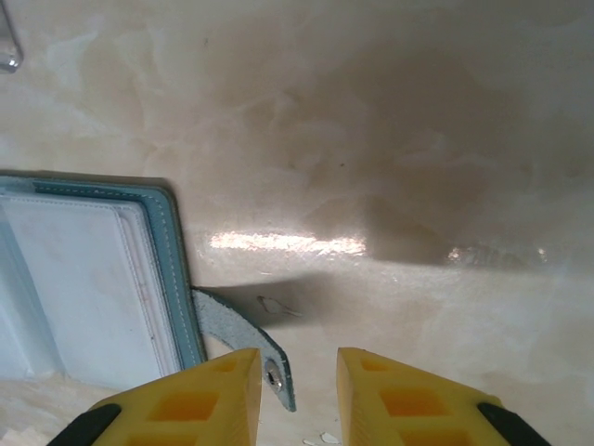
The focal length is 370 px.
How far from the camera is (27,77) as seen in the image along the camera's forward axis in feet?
0.385

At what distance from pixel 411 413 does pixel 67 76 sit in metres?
0.133

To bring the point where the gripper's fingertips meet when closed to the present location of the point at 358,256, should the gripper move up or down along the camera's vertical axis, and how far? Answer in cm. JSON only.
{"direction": "up", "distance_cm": 2.6}

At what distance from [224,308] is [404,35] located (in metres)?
0.102

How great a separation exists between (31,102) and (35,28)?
0.081ft

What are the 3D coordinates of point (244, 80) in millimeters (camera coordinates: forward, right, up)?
(99, -14, 40)

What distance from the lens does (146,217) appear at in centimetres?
12.3

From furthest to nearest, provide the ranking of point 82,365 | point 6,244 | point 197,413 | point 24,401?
point 24,401 > point 82,365 > point 6,244 > point 197,413

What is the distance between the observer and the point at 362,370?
0.250ft

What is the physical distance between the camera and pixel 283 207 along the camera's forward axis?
11.3cm

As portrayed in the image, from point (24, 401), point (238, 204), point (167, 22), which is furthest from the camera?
point (24, 401)

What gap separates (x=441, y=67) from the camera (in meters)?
0.085

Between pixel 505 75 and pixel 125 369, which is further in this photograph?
pixel 125 369

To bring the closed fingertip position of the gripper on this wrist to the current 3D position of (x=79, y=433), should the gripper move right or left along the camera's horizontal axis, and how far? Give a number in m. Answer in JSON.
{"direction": "left", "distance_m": 0.034}

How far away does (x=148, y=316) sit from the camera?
14.1 centimetres

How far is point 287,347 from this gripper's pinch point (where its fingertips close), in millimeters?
49

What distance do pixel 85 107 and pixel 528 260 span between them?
5.56 inches

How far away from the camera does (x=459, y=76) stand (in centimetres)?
8.5

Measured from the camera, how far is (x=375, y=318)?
0.403 ft

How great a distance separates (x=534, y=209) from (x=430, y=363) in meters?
0.063

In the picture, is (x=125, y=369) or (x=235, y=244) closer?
(x=235, y=244)

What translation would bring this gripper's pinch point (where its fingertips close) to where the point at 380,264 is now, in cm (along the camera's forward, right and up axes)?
(2.0, 2.5, 2.4)

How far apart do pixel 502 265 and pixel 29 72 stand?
157 millimetres

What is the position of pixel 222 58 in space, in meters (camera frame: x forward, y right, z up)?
(0.098, -0.020, 0.045)

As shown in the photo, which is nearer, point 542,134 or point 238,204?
point 542,134

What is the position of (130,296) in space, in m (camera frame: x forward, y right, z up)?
(0.138, -0.064, -0.027)

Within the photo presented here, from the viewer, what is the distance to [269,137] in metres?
0.104
